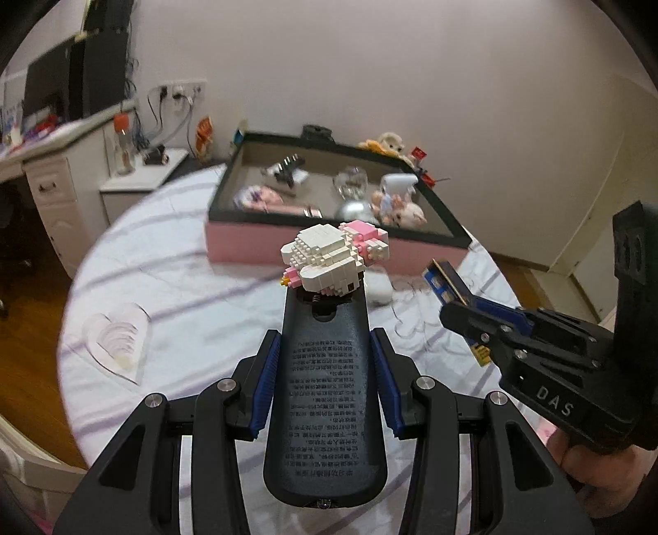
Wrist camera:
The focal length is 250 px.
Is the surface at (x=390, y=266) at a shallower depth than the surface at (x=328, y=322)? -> No
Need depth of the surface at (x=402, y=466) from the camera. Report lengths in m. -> 0.133 m
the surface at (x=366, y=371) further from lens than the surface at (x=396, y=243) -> No
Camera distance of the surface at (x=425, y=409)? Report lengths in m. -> 0.068 m
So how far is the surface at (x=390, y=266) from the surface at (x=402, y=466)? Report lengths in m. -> 0.195 m
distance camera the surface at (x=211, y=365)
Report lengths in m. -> 0.159 m
